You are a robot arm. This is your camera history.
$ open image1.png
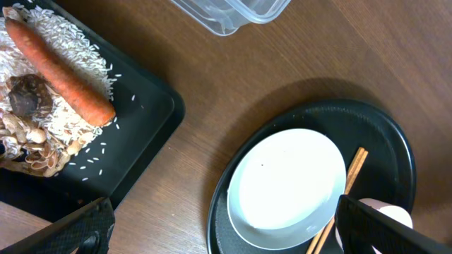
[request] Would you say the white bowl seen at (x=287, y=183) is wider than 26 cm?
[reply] no
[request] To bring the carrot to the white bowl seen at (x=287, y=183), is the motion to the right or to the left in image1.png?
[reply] right
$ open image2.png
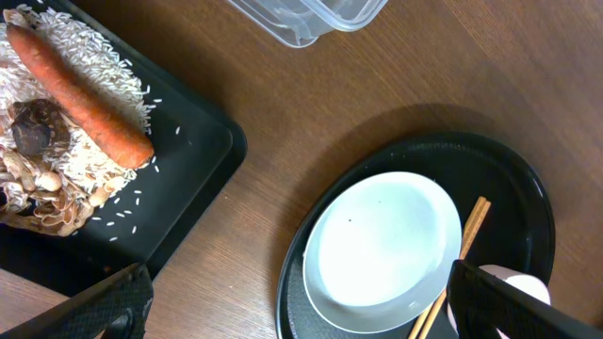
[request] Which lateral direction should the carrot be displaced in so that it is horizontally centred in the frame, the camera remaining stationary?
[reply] right
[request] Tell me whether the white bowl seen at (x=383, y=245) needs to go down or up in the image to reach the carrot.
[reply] up
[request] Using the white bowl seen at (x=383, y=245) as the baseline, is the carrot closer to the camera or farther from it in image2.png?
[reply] closer
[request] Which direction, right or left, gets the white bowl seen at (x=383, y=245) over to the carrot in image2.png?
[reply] left
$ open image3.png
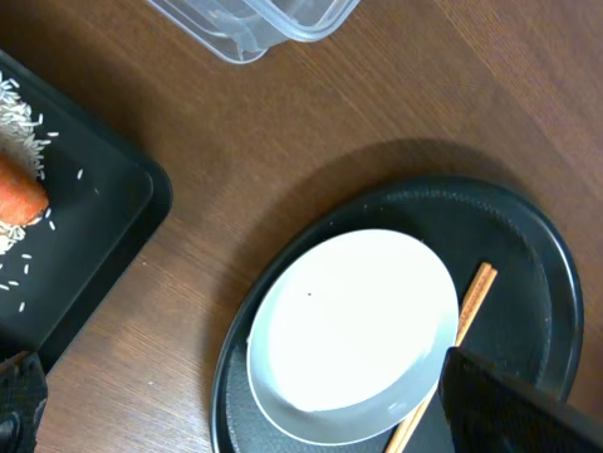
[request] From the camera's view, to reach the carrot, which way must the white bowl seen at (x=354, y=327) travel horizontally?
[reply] left
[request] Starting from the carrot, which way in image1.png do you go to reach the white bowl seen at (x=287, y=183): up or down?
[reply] down
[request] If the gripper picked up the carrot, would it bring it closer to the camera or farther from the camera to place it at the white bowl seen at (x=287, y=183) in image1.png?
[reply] farther
